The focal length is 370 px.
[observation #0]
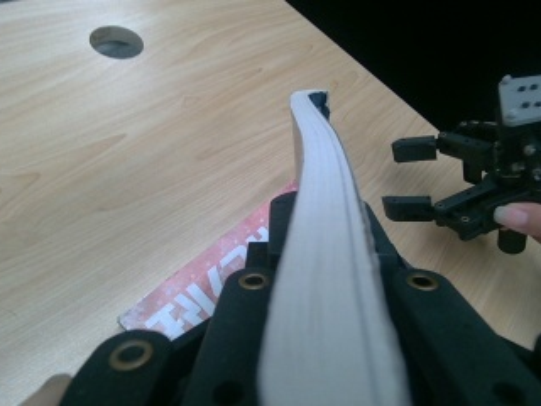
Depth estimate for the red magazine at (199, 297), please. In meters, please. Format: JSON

{"estimate_m": 0.234}

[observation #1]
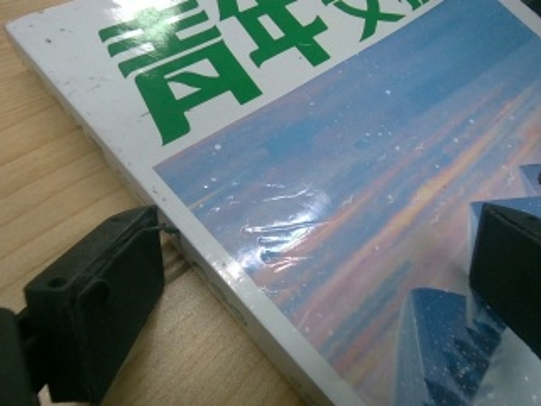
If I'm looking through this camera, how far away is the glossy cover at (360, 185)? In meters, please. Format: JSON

{"estimate_m": 0.099}

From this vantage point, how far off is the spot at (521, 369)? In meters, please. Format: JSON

{"estimate_m": 0.078}

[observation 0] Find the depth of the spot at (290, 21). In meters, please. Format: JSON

{"estimate_m": 0.484}

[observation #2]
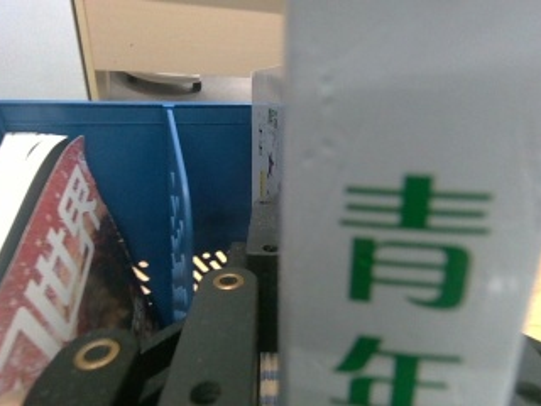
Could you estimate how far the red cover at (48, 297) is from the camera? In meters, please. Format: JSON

{"estimate_m": 0.151}

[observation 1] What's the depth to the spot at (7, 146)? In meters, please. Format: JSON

{"estimate_m": 0.113}

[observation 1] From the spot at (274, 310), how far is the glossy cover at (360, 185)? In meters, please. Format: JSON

{"estimate_m": 0.043}

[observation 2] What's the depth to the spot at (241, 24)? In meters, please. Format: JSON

{"estimate_m": 1.330}

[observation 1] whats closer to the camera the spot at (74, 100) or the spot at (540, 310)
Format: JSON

{"estimate": "spot at (540, 310)"}

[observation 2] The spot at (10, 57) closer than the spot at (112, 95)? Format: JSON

{"estimate": true}

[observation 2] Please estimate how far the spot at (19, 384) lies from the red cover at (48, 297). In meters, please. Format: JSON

{"estimate_m": 0.034}

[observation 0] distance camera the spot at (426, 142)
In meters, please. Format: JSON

{"estimate_m": 0.336}

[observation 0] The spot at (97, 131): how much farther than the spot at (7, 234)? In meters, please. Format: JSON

{"estimate_m": 0.062}

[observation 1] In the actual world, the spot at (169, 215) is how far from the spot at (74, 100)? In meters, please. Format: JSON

{"estimate_m": 0.049}

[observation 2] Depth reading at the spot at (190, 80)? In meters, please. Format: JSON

{"estimate_m": 1.940}

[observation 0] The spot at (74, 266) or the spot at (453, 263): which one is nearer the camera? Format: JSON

{"estimate": "spot at (74, 266)"}

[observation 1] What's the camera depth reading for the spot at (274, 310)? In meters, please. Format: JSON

{"estimate_m": 0.077}

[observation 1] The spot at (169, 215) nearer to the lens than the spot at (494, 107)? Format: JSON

{"estimate": true}

